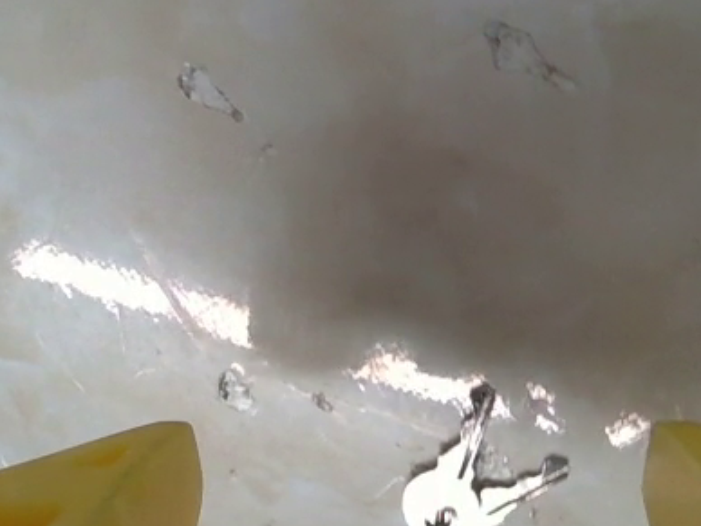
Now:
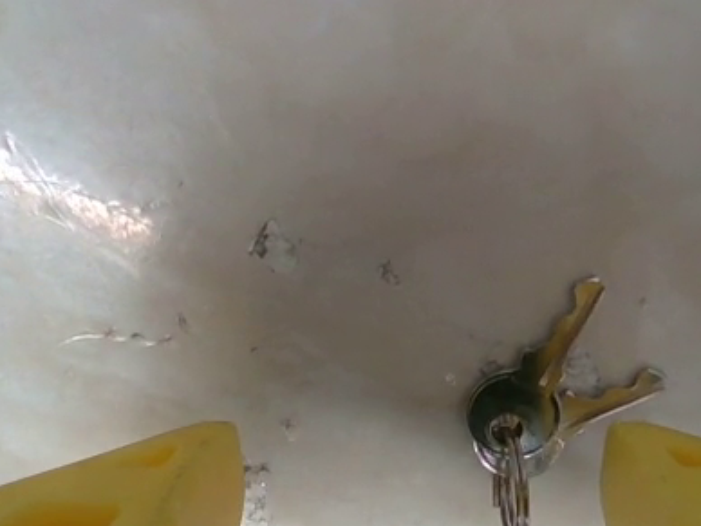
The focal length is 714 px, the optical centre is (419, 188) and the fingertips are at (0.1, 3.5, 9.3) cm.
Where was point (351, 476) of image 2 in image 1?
out of view
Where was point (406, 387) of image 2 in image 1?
[354, 491]
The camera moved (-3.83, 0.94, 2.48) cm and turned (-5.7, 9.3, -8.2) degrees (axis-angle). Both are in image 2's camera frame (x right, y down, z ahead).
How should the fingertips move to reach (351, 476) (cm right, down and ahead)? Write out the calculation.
In image 1: out of view, so can't triangulate
Depth ≈ 11.1 cm
Right of the camera = (x - centre x) * depth / focal length = (351 - 419) * 11.1 / 714 = -1.1 cm
Down from the camera = (y - centre y) * depth / focal length = (476 - 188) * 11.1 / 714 = 4.5 cm
From the fingertips = (right, down, depth) - fingertips = (-1.1, 4.5, 11.1) - (0.1, 3.5, 9.3) = (-1.2, 1.0, 1.8) cm
Between the fingers? maybe
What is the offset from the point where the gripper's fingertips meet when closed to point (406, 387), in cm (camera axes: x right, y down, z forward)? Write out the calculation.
In image 1: (354, 491)
Lens distortion: small
With the camera's turn undone = (354, 491) rotated by (5.7, -9.3, 8.2) degrees = (201, 398)
Shift in x = 201 - 406 = -205 px
Pixels from centre = 201 - 419 = -218 px
Depth = (focal length * move right - pixels from centre * move ahead) / shift = (714 * (-3.83) - (-218) * 2.48) / (-205) = (-2734.62 - (-540.64)) / (-205) = -2193.98 / (-205) = 10.7 cm
Right of the camera = (x - centre x) * depth / focal length = (406 - 419) * 10.7 / 714 = -0.2 cm
Down from the camera = (y - centre y) * depth / focal length = (387 - 188) * 10.7 / 714 = 3.0 cm
From the fingertips = (right, down, depth) - fingertips = (-0.2, 3.0, 10.7) - (0.1, 3.5, 9.3) = (-0.3, -0.5, 1.4) cm
Between the fingers? maybe
